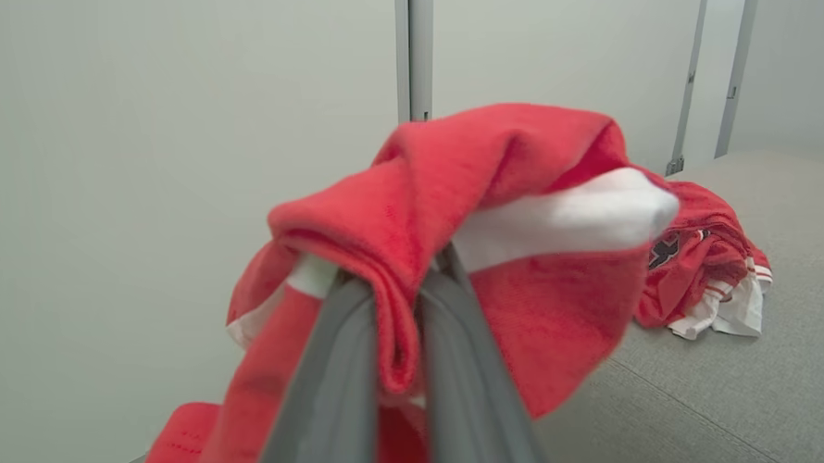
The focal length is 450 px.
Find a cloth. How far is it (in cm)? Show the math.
Position in the image: (710, 277)
Edges: (695, 338), (725, 202)
Span in the image = sqrt((725 - 695)**2 + (338 - 202)**2) = 139 px
Physical span ~ 13.6 cm
Distance from the camera = focal length * physical span / span in the image = 450 * 13.6 / 139 = 44.0 cm
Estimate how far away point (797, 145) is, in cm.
115.1
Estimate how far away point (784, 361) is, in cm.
40.7
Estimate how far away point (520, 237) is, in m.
0.10
